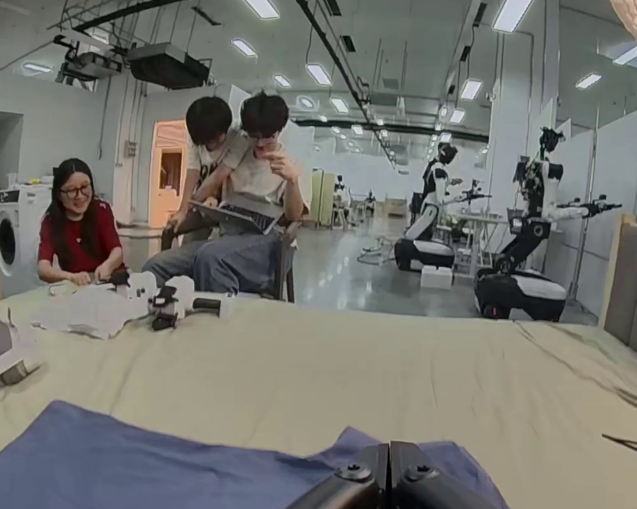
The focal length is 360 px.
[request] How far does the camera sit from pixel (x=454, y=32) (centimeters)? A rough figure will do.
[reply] 584
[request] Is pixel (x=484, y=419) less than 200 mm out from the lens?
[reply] No.
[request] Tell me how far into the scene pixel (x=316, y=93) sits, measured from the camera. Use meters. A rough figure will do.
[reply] 7.79
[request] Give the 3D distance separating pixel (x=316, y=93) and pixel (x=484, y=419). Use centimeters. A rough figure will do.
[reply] 827
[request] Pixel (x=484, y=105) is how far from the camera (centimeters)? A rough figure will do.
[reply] 638
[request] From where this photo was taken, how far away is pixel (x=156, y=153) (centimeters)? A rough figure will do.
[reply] 726
